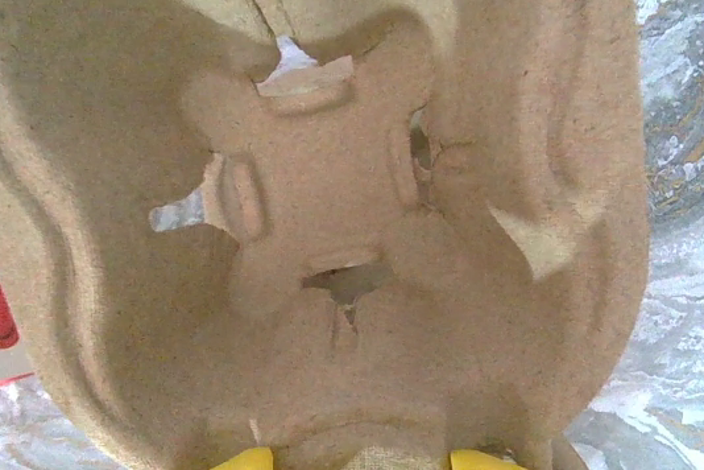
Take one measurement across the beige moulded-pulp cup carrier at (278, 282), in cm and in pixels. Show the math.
Actual size ≈ 10.2 cm
Edges: (3, 282), (645, 282)
Size in the image = 645 − 3 = 642 px
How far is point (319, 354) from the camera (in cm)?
10.3
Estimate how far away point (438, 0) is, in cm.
8.5
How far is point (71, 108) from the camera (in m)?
0.084
